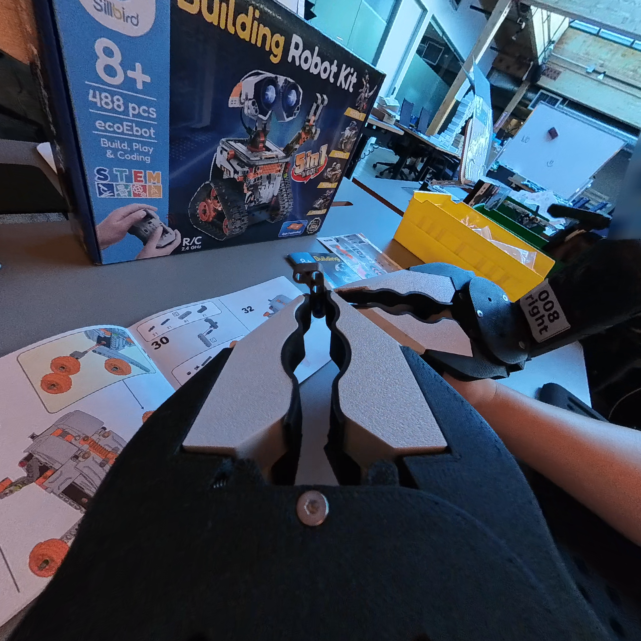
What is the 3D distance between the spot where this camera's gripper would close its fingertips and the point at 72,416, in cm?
15.7

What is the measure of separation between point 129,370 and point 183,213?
16.7cm

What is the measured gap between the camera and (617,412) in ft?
3.151

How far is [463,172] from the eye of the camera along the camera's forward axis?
1106 millimetres

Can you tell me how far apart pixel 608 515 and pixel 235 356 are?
0.349 metres

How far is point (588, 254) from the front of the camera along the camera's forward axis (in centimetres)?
16.5

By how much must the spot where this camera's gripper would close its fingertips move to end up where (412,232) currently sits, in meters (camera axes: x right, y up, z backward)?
(0.193, 0.169, -0.411)

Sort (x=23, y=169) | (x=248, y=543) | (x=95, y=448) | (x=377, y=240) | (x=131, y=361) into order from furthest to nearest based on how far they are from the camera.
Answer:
(x=377, y=240) > (x=23, y=169) > (x=131, y=361) > (x=95, y=448) > (x=248, y=543)

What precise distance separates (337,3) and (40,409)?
6100 millimetres

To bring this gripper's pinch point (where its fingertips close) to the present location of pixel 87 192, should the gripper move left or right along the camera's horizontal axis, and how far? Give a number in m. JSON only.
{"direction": "left", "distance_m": 0.177}

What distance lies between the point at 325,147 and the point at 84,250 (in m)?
0.286

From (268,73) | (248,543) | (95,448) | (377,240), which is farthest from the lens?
(377,240)

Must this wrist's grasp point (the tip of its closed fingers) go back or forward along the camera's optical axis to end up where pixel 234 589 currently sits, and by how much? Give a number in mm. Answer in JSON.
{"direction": "back", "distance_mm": 112}

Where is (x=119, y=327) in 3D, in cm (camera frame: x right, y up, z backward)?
(-15.7, -0.5, -21.0)

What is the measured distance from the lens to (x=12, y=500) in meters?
0.129

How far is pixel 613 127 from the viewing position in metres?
4.639

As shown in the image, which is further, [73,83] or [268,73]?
[268,73]

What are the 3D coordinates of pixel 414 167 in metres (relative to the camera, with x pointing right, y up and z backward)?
(1.608, 2.624, -4.600)

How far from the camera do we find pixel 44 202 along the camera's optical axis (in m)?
0.279

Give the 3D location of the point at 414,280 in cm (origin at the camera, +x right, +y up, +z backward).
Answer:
(6.7, 2.8, -19.1)

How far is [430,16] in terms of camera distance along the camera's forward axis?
4844 mm

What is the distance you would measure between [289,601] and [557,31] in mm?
8264

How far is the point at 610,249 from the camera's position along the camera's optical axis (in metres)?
0.153

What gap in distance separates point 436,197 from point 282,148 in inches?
18.04

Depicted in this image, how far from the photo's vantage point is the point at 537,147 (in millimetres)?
2953

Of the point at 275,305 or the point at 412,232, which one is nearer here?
the point at 275,305

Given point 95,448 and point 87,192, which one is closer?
point 95,448
